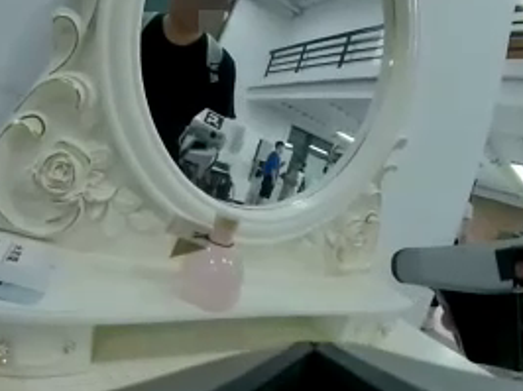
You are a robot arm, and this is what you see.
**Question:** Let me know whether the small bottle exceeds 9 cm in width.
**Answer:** no

